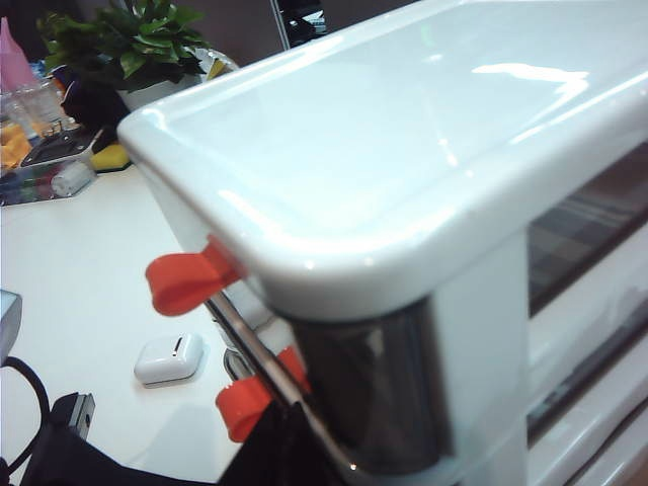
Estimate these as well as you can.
What's the depth of pixel (128, 111) in this frame? Answer in cm. Round it. Format: JSON
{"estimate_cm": 93}
How far off is pixel (251, 462) from whoever took this picture? Answer in cm. Round it. Format: JSON
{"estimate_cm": 8}
Is pixel (20, 179) at less than 48 cm from the camera? Format: JSON
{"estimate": false}
Need depth of pixel (99, 238) from the camera. Answer in cm. Round it. Format: JSON
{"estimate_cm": 66}
Estimate depth: pixel (76, 109). Answer in cm. Round it. Format: JSON
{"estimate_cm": 99}
